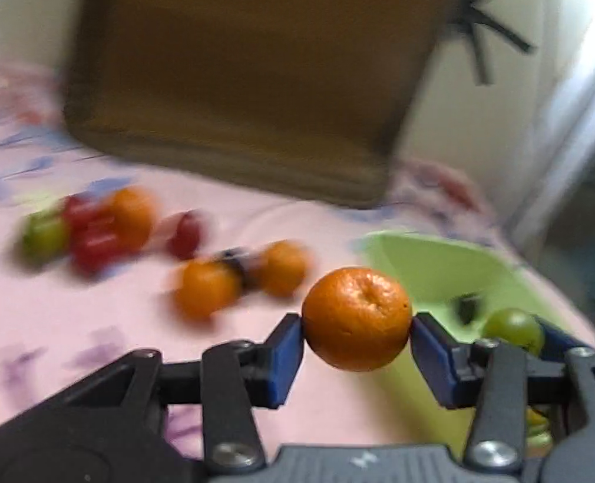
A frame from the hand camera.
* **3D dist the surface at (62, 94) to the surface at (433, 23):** 399 mm
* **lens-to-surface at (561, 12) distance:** 491 mm
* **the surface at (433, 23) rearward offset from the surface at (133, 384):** 351 mm
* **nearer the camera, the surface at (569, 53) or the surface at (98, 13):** The surface at (98, 13)
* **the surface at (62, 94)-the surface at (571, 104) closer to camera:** The surface at (62, 94)
